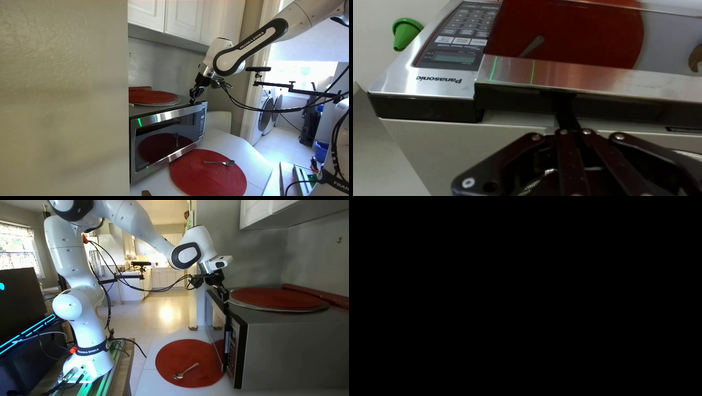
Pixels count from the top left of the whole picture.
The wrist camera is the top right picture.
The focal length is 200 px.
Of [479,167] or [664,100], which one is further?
[664,100]

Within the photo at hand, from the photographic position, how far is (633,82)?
6.96 inches

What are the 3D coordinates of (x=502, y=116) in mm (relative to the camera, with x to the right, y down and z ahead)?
(-25, 16, 190)

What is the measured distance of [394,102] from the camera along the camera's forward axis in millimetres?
166

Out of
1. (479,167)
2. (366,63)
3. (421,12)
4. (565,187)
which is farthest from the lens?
(366,63)

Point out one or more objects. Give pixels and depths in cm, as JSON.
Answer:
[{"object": "dark grey keypad panel", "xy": [467, 30], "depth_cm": 25.4}]

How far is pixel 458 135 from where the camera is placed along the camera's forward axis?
0.629 ft

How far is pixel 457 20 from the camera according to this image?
274 millimetres

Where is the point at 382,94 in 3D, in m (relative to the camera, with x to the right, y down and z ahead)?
(-0.118, -0.004, 0.162)

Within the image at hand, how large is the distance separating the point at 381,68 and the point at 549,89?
527 mm

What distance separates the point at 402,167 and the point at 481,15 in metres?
0.555

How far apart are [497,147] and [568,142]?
0.366 feet

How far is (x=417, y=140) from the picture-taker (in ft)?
0.657

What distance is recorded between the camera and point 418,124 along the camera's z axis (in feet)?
0.595

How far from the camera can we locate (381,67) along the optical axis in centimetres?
50.5

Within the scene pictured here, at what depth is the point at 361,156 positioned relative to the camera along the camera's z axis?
24.12 inches

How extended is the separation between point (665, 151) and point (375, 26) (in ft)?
1.808

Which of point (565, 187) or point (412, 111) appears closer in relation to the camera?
point (565, 187)
